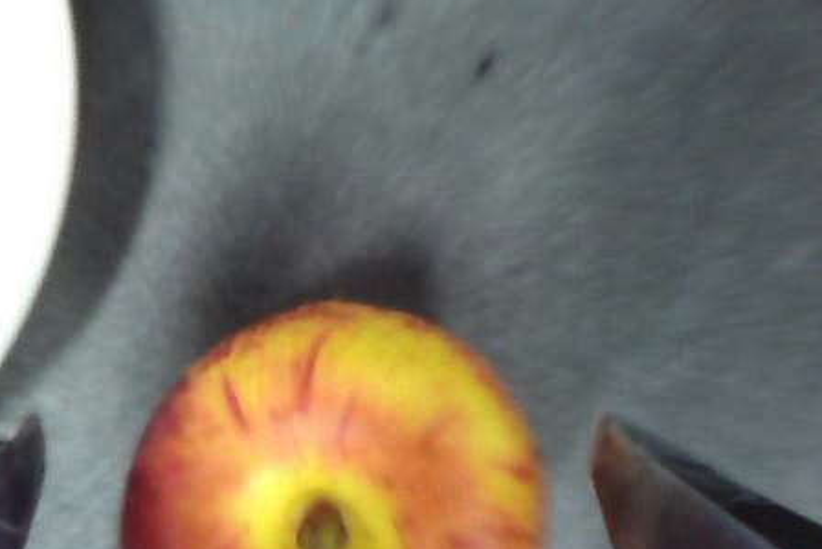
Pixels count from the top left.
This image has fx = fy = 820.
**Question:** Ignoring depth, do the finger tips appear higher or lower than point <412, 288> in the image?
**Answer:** lower

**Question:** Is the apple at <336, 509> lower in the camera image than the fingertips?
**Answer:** yes

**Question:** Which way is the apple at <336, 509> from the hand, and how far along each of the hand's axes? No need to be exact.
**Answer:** 0 centimetres right, 0 centimetres down, 2 centimetres back

